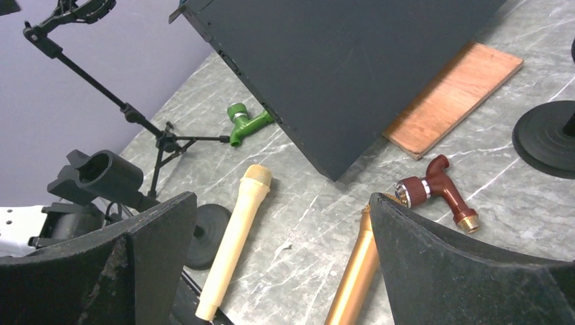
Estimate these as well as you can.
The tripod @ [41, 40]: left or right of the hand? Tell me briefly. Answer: The tripod @ [41, 40] lies to the gripper's left.
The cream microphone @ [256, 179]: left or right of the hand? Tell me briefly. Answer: The cream microphone @ [256, 179] lies to the gripper's left.
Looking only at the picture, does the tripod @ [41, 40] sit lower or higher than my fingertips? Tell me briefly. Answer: The tripod @ [41, 40] is higher in the picture.
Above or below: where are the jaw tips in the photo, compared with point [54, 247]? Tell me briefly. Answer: In the photo, the jaw tips are above point [54, 247].
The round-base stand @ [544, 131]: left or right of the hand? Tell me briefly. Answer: The round-base stand @ [544, 131] lies to the gripper's right.
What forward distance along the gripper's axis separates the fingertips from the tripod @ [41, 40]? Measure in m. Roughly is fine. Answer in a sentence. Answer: Measured along the approach axis, the fingertips are short of the tripod @ [41, 40] by 0.28 meters.
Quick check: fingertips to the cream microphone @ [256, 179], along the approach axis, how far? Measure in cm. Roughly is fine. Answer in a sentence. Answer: Looking down the gripper's axis, the fingertips are behind the cream microphone @ [256, 179] by 19 centimeters.
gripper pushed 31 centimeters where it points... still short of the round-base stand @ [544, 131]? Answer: no
